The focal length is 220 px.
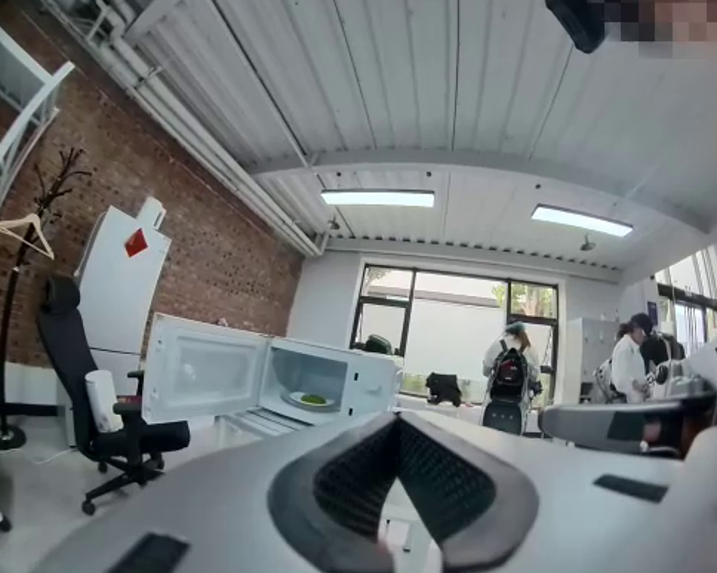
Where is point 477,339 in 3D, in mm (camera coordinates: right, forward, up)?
(1846, 3100, -826)

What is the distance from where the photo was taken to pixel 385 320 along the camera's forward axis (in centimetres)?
367.0

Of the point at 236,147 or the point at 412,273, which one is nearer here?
the point at 236,147

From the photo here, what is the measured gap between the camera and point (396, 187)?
97.28 inches

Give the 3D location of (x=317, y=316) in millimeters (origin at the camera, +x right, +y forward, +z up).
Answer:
(-690, 3757, -493)

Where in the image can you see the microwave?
(341,381)

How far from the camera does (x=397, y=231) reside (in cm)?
341.5

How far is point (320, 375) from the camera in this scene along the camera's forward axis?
0.896 m

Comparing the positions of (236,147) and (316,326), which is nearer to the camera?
(236,147)

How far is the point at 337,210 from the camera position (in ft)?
10.557

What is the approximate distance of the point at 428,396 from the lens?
300.6 cm

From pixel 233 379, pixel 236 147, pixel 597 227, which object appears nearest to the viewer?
pixel 233 379

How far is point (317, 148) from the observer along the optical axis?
2.152 m

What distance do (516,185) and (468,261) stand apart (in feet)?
5.075

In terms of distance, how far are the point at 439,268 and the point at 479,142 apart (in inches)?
85.77

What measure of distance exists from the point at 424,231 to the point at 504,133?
1.854 m

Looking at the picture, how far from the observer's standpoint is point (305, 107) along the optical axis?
1.689 metres

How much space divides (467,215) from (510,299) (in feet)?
5.387
